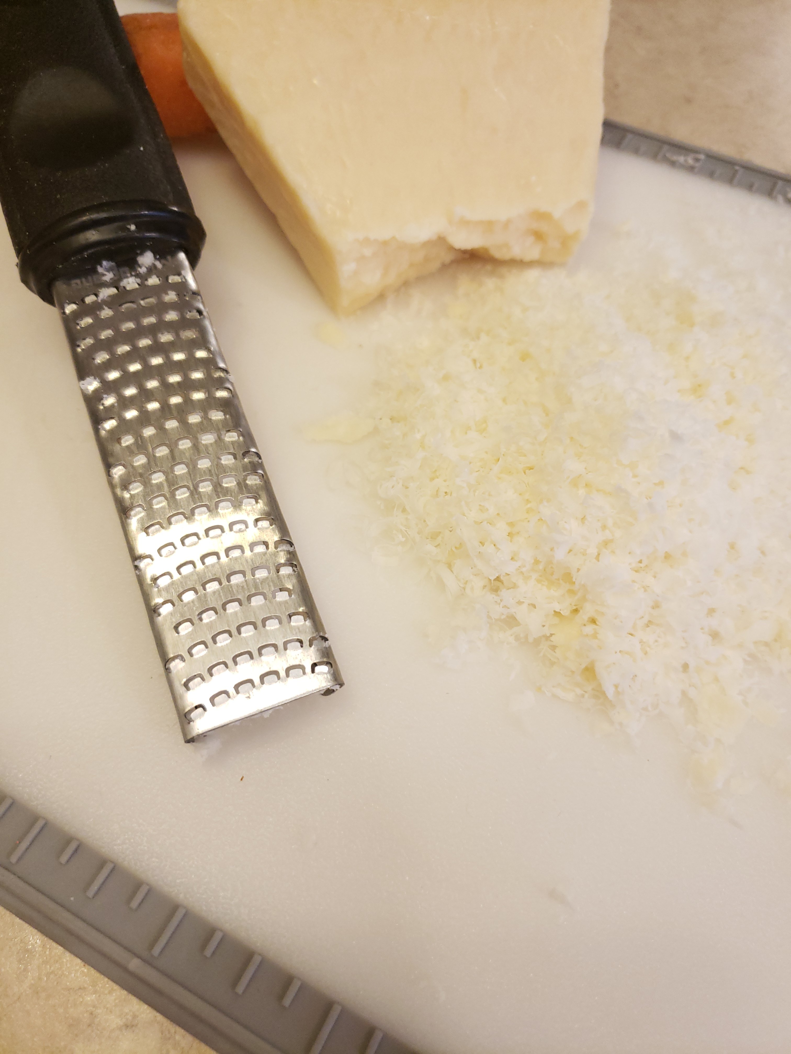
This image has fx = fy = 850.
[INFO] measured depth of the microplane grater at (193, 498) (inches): 5.9
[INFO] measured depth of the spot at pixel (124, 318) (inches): 6.5
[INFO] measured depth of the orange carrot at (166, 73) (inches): 8.0
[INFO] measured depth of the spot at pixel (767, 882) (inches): 5.8
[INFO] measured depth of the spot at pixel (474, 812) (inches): 5.9
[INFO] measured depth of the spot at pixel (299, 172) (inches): 7.1
